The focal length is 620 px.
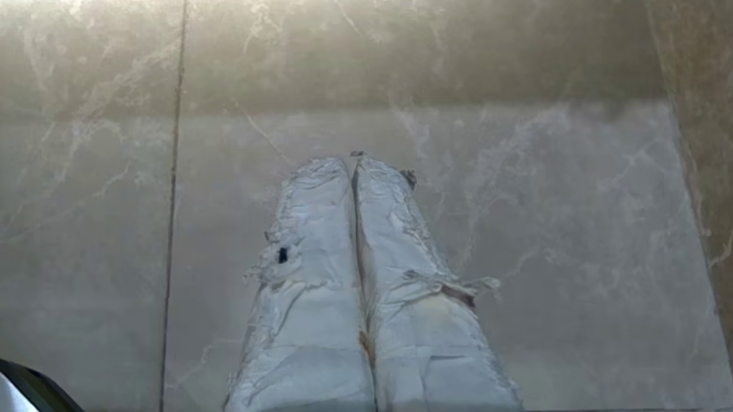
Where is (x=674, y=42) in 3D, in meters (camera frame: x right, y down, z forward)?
(0.344, -0.184, 0.744)

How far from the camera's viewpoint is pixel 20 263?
0.639m

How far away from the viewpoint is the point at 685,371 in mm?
651

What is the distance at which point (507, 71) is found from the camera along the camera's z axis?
0.760m

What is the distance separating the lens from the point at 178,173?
0.687 m

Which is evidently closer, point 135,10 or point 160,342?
point 160,342

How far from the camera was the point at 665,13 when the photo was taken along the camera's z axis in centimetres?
76.2

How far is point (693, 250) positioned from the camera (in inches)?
27.24

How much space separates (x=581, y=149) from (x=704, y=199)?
132mm

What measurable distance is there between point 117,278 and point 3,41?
352 millimetres

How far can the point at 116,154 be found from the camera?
691 mm

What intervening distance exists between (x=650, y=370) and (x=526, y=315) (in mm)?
129

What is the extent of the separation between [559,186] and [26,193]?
59.5 centimetres

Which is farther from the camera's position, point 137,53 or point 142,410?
point 137,53

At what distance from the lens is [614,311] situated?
0.663m

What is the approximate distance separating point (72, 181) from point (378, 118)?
0.358 metres

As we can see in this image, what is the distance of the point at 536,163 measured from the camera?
717 millimetres

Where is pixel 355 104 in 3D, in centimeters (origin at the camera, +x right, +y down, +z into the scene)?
(-1.5, -11.7, 73.2)

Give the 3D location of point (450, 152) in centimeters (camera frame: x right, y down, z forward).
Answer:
(9.2, -6.0, 71.7)

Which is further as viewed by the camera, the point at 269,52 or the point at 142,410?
the point at 269,52

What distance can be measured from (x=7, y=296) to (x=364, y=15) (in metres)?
0.527
